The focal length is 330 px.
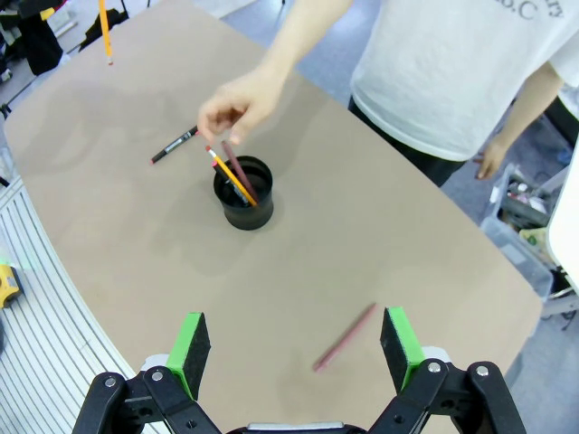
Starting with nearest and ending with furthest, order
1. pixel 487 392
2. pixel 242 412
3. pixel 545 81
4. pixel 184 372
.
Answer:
pixel 487 392 < pixel 184 372 < pixel 242 412 < pixel 545 81

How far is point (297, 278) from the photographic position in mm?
508

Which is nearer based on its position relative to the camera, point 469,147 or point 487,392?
point 487,392

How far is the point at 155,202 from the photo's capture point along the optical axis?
53.9cm

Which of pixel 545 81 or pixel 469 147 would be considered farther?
pixel 469 147

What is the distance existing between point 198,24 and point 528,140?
7.025 ft

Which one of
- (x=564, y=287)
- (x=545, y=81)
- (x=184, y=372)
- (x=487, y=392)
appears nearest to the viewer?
(x=487, y=392)

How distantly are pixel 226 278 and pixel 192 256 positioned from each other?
0.067 metres

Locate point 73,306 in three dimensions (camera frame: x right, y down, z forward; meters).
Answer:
(-0.474, 0.180, 0.598)

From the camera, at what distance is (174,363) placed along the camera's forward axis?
0.346 ft

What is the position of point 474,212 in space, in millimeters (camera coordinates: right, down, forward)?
(988, -70, 1566)

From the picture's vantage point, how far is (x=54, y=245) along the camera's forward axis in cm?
50.6

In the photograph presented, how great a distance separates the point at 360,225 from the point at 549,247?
0.437 metres

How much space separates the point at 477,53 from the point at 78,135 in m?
0.784

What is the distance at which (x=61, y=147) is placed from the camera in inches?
22.49

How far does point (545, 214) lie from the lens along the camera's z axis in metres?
1.303

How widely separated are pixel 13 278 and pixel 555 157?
2.845 m

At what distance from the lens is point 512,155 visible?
1710 mm

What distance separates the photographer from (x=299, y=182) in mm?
559

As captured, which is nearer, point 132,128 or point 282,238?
point 282,238

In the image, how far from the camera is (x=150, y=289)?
1.615ft

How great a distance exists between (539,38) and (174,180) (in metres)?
0.668

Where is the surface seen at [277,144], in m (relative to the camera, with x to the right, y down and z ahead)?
(-0.022, -0.146, 0.583)
